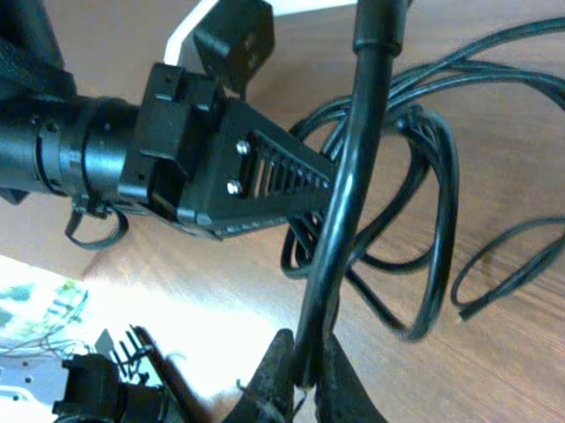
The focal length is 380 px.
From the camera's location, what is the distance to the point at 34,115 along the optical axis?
19.1 cm

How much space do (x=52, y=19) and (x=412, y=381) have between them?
3.039 ft

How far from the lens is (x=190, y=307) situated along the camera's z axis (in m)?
0.637

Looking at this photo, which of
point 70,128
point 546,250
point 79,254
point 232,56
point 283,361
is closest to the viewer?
point 283,361

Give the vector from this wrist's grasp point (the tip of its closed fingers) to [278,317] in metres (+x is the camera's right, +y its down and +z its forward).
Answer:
(-0.011, 0.105, 0.409)

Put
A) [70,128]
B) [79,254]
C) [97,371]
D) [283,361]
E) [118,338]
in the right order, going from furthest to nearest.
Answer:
1. [79,254]
2. [118,338]
3. [97,371]
4. [70,128]
5. [283,361]

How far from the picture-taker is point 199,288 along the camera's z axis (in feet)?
2.113

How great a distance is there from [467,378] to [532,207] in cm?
17.6

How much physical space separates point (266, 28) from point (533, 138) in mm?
324

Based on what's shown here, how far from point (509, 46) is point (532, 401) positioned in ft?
1.356

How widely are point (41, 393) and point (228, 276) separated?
0.890 ft

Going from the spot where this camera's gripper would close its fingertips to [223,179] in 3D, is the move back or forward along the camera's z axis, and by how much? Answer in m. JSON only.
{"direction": "forward", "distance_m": 0.094}

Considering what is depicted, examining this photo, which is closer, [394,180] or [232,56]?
[232,56]

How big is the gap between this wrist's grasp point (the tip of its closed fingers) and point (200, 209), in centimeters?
10.6

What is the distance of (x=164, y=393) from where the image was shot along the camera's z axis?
0.532 meters

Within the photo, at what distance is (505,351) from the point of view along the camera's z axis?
1.044ft

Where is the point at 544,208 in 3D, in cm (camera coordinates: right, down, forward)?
(25.4, -0.3, 35.0)

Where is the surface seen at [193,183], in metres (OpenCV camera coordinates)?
(-0.042, -0.013, 0.188)

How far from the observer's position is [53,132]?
19.2 cm

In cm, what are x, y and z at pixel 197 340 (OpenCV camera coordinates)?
(-12.8, 19.5, 58.8)

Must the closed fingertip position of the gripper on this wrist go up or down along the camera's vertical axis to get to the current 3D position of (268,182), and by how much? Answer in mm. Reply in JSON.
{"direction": "up", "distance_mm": 50}

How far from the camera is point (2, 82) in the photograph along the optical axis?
0.174 metres

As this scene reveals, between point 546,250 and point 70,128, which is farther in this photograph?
point 546,250

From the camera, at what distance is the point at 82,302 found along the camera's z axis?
2470 mm

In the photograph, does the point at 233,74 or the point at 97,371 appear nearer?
the point at 233,74

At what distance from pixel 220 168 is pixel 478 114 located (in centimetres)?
38.5

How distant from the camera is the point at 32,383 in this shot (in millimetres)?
406
